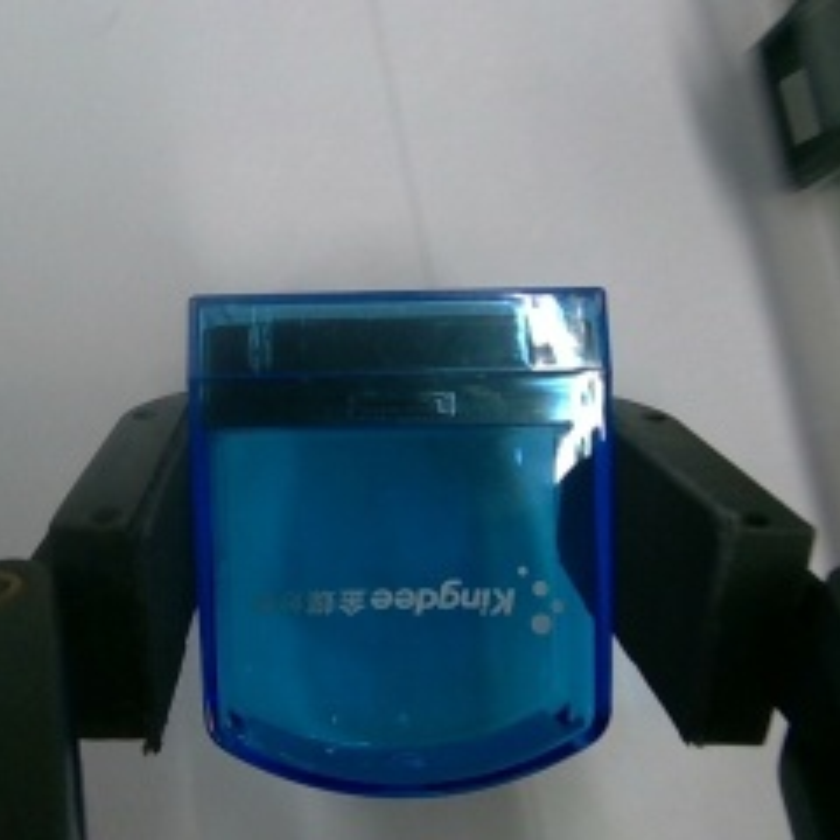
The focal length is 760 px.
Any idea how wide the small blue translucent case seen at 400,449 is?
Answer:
42 mm
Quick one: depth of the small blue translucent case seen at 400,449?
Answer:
78 mm
